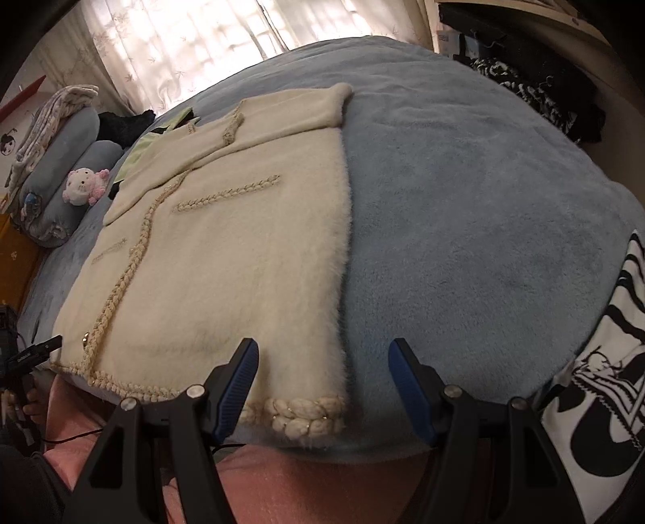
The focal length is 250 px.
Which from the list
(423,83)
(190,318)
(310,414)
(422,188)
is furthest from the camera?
(423,83)

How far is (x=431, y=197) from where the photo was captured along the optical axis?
17.3cm

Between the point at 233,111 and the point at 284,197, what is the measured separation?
1.414 ft

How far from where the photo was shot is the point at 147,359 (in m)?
0.14

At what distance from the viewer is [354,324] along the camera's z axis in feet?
0.44

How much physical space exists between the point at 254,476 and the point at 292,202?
225 millimetres

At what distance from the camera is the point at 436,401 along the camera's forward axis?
6.7 centimetres

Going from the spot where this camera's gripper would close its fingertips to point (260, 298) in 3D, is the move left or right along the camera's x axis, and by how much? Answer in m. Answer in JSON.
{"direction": "left", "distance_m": 0.040}

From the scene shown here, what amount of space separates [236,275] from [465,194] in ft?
0.60

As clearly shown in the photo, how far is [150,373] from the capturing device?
137 millimetres

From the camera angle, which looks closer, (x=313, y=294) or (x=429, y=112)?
(x=313, y=294)

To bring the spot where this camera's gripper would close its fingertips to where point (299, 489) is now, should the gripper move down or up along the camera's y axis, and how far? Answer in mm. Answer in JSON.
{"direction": "down", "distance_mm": 104}

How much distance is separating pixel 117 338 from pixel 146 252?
113 mm

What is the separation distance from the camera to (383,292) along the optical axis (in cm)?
13.9

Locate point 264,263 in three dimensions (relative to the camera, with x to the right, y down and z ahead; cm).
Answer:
(-4.0, -1.0, 16.5)

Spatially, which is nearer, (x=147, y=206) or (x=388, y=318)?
(x=388, y=318)

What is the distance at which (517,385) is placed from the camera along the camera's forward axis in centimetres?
8.7

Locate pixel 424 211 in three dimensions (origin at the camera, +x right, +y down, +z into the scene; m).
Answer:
(0.074, -0.049, 0.167)

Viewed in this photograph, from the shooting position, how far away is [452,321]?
11.7 centimetres

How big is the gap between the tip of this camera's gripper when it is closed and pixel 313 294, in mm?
30

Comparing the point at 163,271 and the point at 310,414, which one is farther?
the point at 163,271

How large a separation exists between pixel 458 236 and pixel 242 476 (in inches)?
9.56

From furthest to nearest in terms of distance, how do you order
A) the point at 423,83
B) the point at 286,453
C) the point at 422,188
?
the point at 423,83 > the point at 422,188 > the point at 286,453

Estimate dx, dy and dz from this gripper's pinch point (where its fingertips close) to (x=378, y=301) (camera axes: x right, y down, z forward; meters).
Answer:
(0.030, -0.023, 0.007)

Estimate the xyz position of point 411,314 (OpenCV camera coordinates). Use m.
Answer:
(0.047, 0.020, 0.126)

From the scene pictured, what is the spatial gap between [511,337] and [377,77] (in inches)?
21.25

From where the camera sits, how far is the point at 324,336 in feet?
0.40
